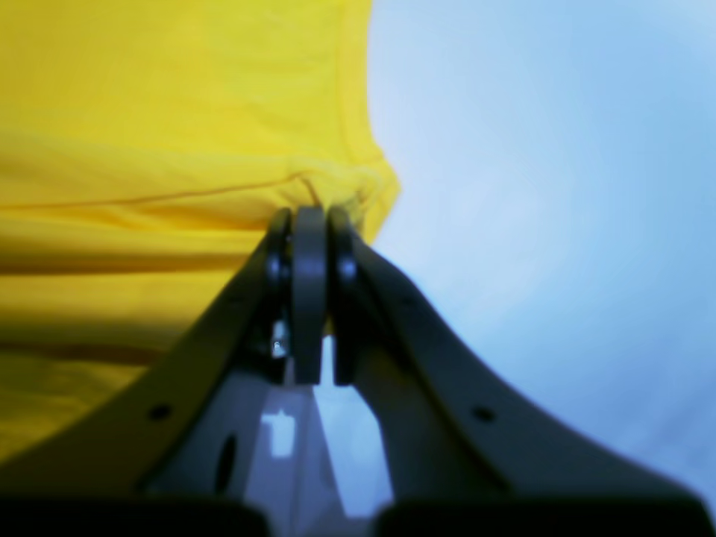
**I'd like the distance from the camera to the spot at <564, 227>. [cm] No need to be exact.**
Looks like 24 centimetres.

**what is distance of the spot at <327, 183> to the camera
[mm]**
199 millimetres.

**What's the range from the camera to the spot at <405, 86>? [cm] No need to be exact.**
Estimated at 23 centimetres.

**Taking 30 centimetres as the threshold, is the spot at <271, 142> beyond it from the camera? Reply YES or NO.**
NO

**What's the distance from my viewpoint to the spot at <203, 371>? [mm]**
Approximately 62 millimetres.

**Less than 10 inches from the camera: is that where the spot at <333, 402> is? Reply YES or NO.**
YES

